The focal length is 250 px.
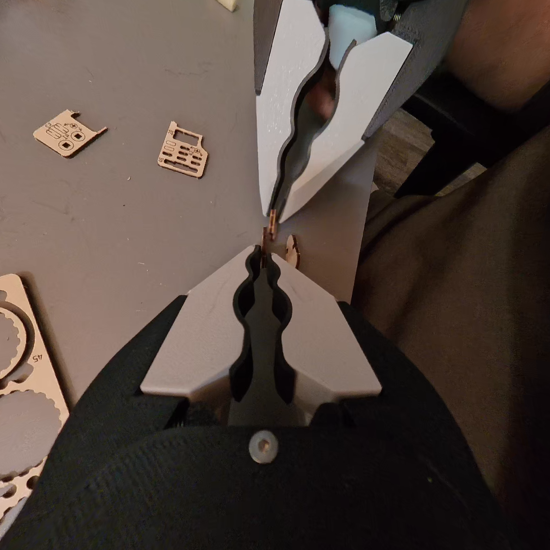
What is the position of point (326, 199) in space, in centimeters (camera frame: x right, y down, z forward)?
(3.9, -5.9, 19.8)

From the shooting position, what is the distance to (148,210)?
0.492 feet

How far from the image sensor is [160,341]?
3.02 inches

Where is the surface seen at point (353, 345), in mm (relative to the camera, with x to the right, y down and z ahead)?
(24, 22, 77)

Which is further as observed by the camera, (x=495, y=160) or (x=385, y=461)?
(x=495, y=160)

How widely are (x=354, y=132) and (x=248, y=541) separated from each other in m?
0.153

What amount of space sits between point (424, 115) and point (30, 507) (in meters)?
0.341

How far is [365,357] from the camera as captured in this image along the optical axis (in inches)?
2.91

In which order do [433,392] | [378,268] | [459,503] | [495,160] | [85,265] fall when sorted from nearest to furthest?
[459,503] < [433,392] < [85,265] < [378,268] < [495,160]

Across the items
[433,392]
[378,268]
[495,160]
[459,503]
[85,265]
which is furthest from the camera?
[495,160]

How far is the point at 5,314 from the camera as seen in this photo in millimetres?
110

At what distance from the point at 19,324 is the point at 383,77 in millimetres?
205

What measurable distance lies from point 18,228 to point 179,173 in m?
0.090

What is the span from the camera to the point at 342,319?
0.087 m

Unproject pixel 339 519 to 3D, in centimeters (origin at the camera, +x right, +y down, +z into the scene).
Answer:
(1.1, 4.0, 4.1)

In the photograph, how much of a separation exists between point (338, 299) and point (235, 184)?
10.8 centimetres

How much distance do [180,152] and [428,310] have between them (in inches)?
7.63

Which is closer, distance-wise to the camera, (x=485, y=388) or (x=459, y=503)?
(x=459, y=503)

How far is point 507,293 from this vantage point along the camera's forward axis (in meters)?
0.148

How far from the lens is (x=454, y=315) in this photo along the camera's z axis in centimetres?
15.6

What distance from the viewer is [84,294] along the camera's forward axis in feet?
0.415

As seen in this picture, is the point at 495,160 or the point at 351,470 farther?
the point at 495,160

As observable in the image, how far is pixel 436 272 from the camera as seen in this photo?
176mm
